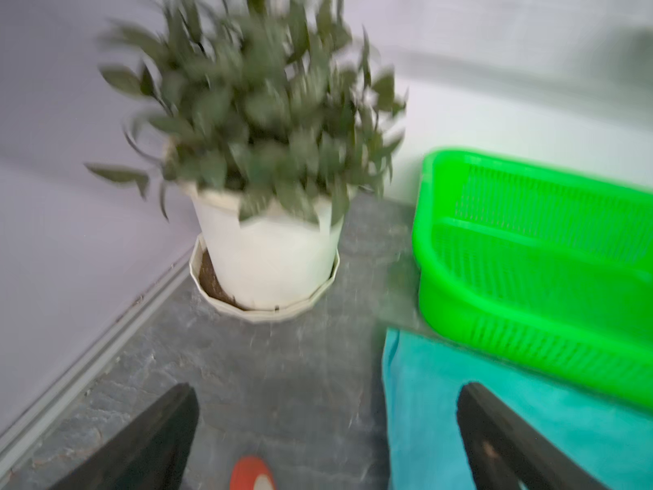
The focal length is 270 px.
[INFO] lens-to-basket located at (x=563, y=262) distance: 38 centimeters
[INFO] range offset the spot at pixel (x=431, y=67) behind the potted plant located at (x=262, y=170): 22 centimeters
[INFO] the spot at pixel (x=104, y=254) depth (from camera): 27 centimeters
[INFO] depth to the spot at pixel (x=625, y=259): 37 centimeters
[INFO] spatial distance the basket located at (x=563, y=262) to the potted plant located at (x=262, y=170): 43 centimeters
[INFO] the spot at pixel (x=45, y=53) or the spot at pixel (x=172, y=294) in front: the spot at pixel (x=45, y=53)
